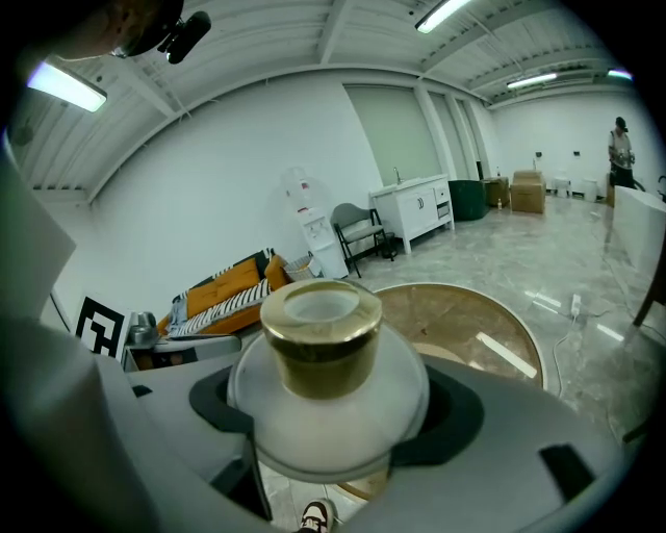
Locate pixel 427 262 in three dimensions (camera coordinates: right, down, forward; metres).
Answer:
(0.940, -0.066, 1.497)

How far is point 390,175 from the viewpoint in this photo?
2.12 metres

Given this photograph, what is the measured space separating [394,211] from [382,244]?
0.48 m

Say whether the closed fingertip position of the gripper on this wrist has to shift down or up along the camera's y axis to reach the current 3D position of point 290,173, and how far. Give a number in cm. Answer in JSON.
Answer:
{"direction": "up", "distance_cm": 100.5}

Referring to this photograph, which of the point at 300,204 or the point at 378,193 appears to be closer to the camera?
the point at 300,204

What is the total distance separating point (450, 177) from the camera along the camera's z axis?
2352mm

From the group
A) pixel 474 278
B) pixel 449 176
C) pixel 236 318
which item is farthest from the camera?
pixel 449 176

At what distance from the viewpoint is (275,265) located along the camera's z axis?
1.37 metres

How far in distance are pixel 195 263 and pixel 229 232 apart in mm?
601

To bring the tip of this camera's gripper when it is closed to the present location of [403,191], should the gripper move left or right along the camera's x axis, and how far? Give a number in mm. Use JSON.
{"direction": "right", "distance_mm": 750}

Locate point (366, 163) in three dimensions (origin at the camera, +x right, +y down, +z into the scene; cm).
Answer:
(40.4, -136.8, 181.7)

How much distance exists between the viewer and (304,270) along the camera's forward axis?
1385 mm

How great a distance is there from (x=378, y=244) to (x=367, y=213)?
16.89 inches

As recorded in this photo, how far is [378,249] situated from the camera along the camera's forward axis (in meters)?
2.15

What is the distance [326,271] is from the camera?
68.09 inches

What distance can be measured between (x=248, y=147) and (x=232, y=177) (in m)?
0.39

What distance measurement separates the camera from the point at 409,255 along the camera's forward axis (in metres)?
1.78

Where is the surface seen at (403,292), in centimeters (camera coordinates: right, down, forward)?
(24.5, 8.3, 54.5)

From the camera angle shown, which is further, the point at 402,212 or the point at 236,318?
the point at 402,212

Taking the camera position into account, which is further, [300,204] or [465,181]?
[465,181]

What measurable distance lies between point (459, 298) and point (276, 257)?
5.431 ft

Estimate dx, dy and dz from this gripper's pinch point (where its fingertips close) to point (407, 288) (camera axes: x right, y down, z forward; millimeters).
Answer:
(264, 18, 432)

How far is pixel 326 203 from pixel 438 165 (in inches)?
95.37

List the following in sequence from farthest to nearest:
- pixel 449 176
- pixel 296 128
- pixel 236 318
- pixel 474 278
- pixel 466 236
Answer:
1. pixel 449 176
2. pixel 466 236
3. pixel 296 128
4. pixel 236 318
5. pixel 474 278

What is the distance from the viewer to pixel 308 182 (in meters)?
1.52

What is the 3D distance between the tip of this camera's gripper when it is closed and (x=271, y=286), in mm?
1321

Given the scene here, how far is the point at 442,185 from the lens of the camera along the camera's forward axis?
173.0 cm
